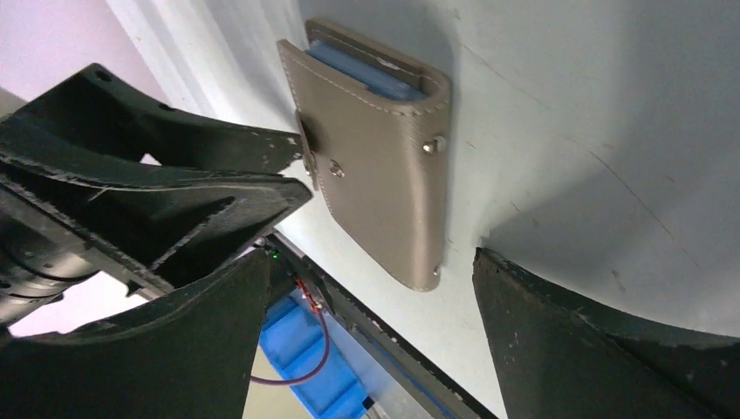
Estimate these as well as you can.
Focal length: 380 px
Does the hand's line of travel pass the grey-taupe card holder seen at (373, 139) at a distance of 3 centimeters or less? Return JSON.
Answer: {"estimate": false}
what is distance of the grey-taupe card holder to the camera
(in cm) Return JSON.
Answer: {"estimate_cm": 12}
